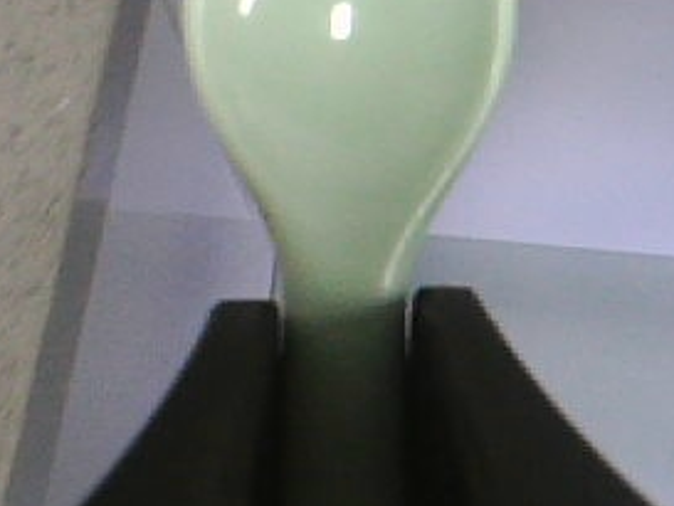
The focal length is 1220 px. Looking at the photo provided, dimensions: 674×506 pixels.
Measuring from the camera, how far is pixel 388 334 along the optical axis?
116mm

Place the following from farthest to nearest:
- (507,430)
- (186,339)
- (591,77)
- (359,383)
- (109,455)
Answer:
(591,77) → (186,339) → (109,455) → (359,383) → (507,430)

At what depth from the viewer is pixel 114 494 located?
86 millimetres

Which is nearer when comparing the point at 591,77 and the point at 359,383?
the point at 359,383

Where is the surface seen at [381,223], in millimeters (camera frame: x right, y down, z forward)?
(4, -3, 115)

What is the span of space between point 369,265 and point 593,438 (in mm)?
1094

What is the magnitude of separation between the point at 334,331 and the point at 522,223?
102.4 centimetres

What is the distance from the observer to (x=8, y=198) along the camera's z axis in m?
0.384

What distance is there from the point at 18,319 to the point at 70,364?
0.029 meters

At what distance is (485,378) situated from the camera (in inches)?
3.97

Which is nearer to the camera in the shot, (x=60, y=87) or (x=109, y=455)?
(x=60, y=87)

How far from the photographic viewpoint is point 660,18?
2.283 feet

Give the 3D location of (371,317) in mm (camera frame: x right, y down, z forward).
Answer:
(3, 6, 116)

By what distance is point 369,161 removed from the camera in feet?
0.376

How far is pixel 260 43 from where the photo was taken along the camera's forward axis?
114 mm

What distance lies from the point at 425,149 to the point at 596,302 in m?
1.117

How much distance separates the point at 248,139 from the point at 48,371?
0.901ft

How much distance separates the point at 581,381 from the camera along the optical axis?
46.63 inches

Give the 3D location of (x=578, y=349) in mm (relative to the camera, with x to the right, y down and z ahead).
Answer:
(230, 90, 1192)

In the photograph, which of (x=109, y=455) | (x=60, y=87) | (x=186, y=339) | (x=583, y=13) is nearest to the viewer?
(x=60, y=87)

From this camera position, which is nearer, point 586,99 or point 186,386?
point 186,386

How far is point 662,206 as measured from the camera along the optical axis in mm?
1018
